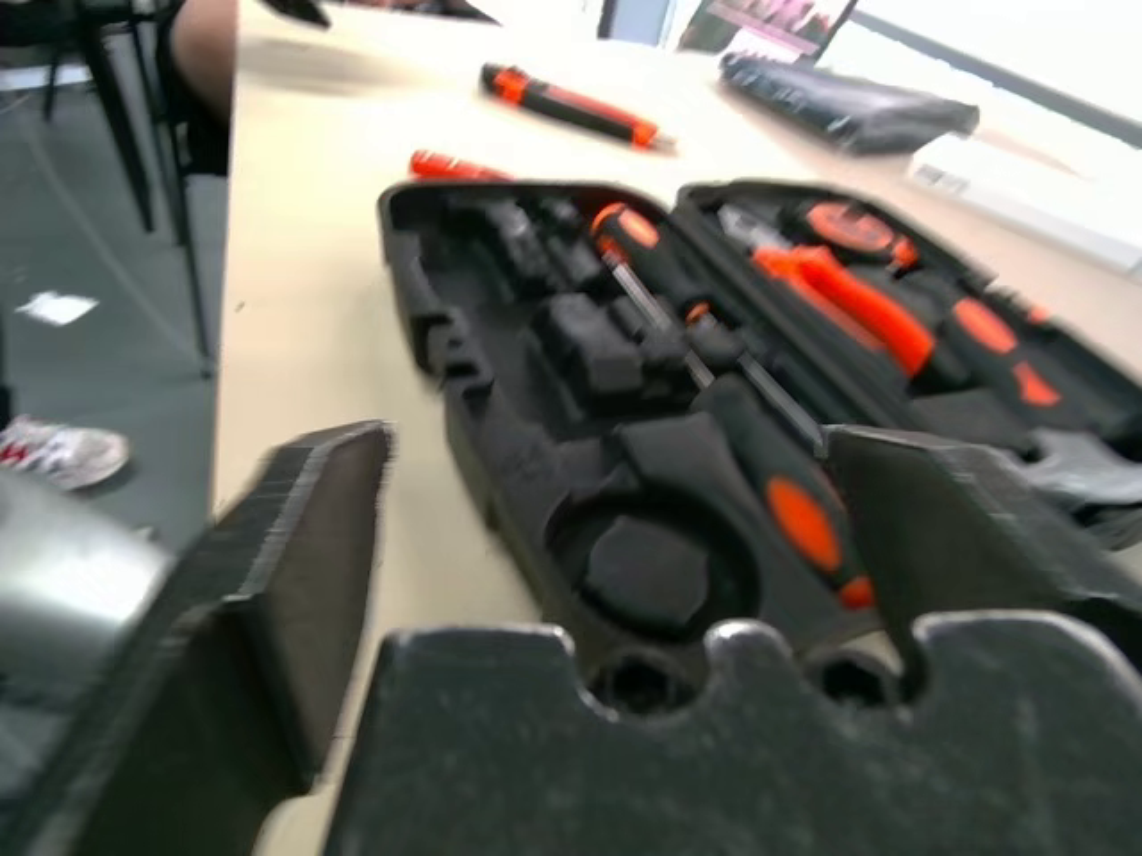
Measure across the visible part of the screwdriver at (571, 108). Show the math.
Real size ~ 14.5 cm
Edges: (482, 73), (671, 148)
Size in the image = sqrt((671 - 482)**2 + (148 - 73)**2) = 203 px
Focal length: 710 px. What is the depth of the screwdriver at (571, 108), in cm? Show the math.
Depth = focal length * real size / size in the image = 710 * 14.5 / 203 = 50.7 cm
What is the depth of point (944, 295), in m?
0.33
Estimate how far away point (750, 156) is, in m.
0.52
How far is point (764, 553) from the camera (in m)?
0.19
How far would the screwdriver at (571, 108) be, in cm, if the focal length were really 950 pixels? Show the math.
Depth = focal length * real size / size in the image = 950 * 14.5 / 203 = 67.9 cm
